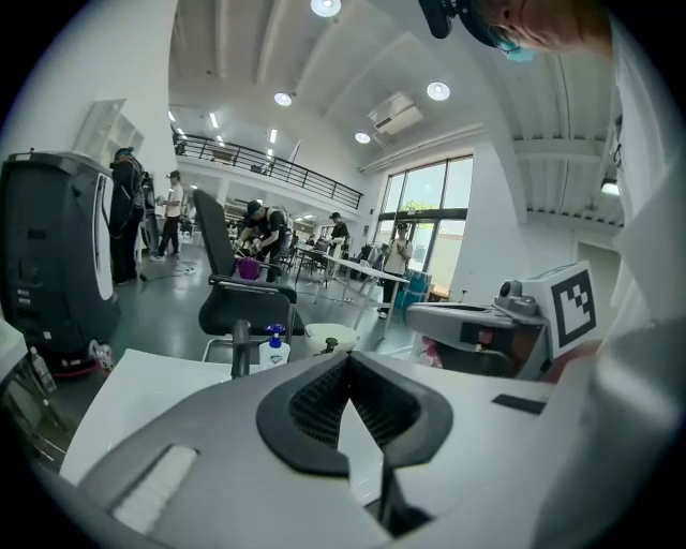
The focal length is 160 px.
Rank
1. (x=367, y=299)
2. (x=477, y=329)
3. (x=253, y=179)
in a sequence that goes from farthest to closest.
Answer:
1. (x=253, y=179)
2. (x=367, y=299)
3. (x=477, y=329)

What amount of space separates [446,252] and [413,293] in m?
1.722

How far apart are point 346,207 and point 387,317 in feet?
16.512

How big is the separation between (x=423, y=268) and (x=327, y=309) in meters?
3.247

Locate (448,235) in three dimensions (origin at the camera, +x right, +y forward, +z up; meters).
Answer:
(2.755, 3.826, 1.010)

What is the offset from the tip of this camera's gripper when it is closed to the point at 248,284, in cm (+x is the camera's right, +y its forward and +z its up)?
(-38.3, 46.3, 0.9)

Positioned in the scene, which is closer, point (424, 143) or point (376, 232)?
point (424, 143)

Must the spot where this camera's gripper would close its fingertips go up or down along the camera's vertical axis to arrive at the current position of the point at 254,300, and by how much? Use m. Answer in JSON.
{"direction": "down", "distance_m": 0.112}

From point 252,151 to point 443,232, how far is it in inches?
246.67

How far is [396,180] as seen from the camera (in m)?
5.389

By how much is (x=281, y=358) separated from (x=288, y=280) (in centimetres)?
301.0

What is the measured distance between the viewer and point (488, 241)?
8.951 ft

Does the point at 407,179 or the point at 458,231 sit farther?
the point at 407,179

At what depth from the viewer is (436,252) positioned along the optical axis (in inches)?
160.39

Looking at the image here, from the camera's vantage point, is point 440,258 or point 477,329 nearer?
point 477,329

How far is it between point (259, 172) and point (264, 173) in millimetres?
155

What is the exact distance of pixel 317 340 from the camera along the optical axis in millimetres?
761

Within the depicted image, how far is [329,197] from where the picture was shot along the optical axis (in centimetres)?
549.3

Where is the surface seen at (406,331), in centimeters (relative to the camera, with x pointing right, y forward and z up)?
(89.7, 219.3, -85.3)

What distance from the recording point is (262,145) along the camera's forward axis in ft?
13.989

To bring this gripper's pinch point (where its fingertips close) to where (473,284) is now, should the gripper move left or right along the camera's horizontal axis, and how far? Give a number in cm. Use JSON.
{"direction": "right", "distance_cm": 273.3}

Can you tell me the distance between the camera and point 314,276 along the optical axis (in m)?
4.151

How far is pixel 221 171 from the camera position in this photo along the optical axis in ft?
12.034

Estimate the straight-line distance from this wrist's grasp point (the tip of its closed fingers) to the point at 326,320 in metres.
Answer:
1.906

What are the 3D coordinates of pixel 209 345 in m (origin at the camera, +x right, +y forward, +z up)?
(-0.935, 0.872, -0.503)

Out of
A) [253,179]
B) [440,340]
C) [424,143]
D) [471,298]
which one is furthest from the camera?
[253,179]

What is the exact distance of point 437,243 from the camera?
13.349 feet
